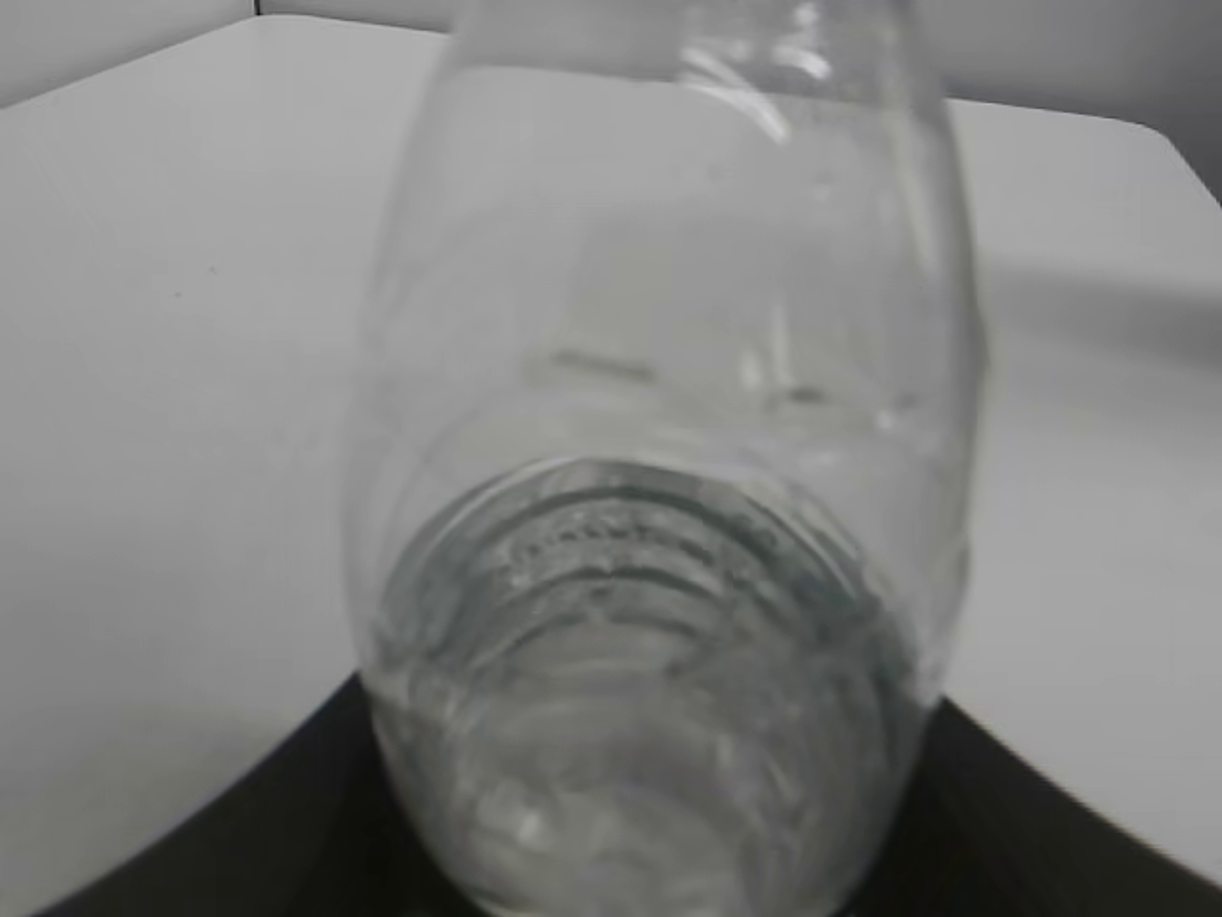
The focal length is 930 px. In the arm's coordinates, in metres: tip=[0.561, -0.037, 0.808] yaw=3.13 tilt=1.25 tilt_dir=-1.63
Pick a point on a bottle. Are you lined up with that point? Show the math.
Bottle: pixel (663, 428)
Going straight down, the gripper lands: below the image
Gap right in the image ~ 0.020 m
Gap up in the image ~ 0.135 m
Image right, in the arm's axes = (cos(yaw), sin(yaw)) = (cos(3.13), sin(3.13)) = (-1.000, 0.012)
Image up, in the arm's axes = (-sin(yaw), cos(yaw)) = (-0.012, -1.000)
Move = gap right * image right + gap up * image up = 0.020 * (-1.000, 0.012) + 0.135 * (-0.012, -1.000) = (-0.022, -0.135) m
Target = tip + move = (0.561, -0.037) + (-0.022, -0.135) = (0.539, -0.172) m
Distance to move = sqrt((-0.022)**2 + (-0.135)**2) = 0.137 m
Lined up (within 0.02 m)? 0.137 >= 0.02, so no
